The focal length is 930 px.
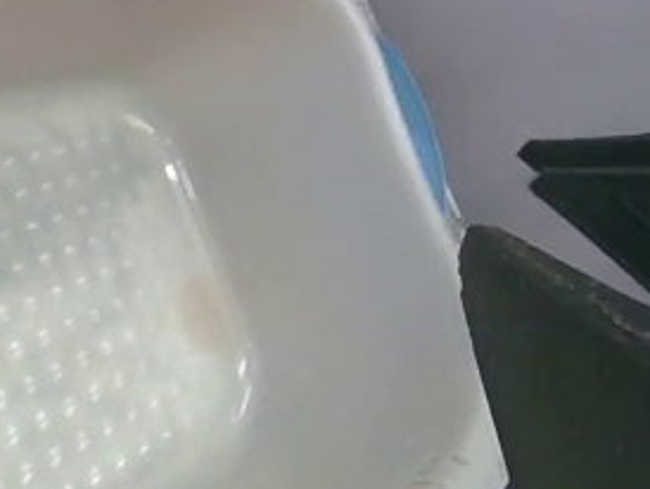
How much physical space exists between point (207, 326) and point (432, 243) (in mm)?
139

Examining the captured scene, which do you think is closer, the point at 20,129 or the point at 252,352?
the point at 20,129

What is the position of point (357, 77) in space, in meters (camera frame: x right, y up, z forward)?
(0.017, 0.090, 0.501)

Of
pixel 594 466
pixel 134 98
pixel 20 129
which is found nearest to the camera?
pixel 594 466

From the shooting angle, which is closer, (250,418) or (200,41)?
(200,41)

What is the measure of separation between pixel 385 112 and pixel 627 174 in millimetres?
123

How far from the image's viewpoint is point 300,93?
0.513 m

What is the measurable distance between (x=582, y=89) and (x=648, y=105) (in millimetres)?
55

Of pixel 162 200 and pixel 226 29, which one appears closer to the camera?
pixel 226 29

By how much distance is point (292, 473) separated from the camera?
50.8 cm

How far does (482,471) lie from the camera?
45.0 centimetres

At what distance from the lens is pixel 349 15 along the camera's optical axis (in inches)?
19.29

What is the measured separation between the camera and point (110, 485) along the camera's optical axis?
460 mm

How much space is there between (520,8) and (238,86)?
402mm

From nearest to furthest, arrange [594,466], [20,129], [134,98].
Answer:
[594,466] → [20,129] → [134,98]

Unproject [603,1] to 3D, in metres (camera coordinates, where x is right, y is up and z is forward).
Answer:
(0.234, 0.206, 0.803)

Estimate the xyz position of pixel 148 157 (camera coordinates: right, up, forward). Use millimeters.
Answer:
(-105, 51, 542)

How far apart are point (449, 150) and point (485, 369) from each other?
30.29 inches

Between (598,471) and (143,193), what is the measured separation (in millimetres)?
447

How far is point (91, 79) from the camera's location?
50.2 centimetres

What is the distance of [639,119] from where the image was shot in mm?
821

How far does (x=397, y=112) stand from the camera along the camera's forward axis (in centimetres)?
50.7

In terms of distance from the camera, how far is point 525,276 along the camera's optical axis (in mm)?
129
